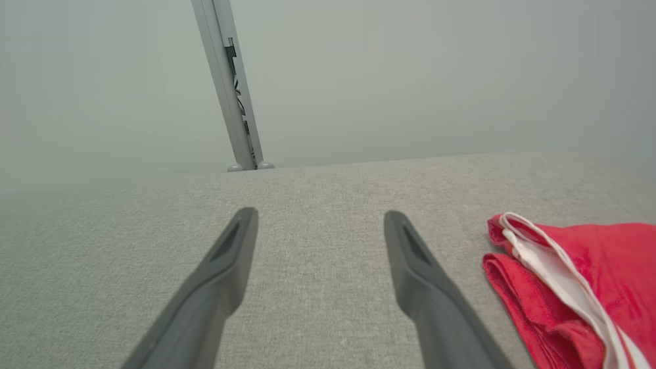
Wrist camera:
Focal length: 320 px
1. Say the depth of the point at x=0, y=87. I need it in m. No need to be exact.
0.66 m.
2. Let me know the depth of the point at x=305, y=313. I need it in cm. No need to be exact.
21 cm or so.
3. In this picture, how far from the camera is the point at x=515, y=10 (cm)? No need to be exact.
Its depth is about 56 cm.
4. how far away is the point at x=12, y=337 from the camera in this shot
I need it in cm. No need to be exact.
The depth is 21 cm.
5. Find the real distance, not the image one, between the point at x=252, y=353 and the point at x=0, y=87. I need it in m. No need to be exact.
I'd say 0.86 m.
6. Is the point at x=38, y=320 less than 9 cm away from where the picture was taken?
No
